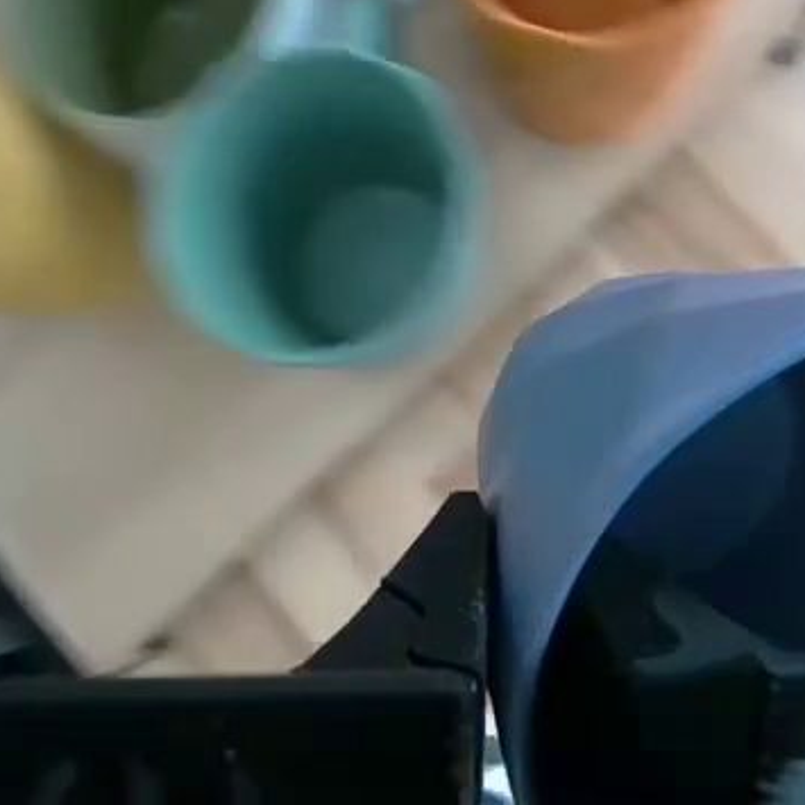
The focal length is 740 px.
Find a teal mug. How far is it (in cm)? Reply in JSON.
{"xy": [318, 184], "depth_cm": 26.8}
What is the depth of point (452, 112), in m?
0.291
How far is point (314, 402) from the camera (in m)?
0.299
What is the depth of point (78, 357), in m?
0.315
